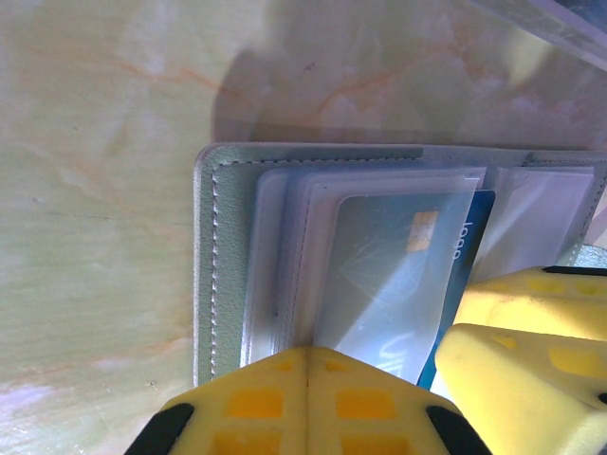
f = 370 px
Range to the open card holder at (x=205, y=256) in inches?
3.1 in.
What's the range from the camera to the point at (x=76, y=302) in inches?
2.9 in.
How far are the point at (x=516, y=382) and the open card holder at (x=205, y=256) from each other in inches?
2.9 in.
Please report the distance between the lens and the point at (x=11, y=217). Measure in inches.
2.4 in.
So which is further, the point at (x=516, y=382) or the point at (x=564, y=164)?
The point at (x=564, y=164).
At what distance from the camera does the point at (x=480, y=167) appear in inches?
4.2 in.
What is the depth value of the point at (x=358, y=146) in inches?
3.5 in.
I want to know how far the point at (x=137, y=201) is from the camera. Measure in inches.
2.8 in.
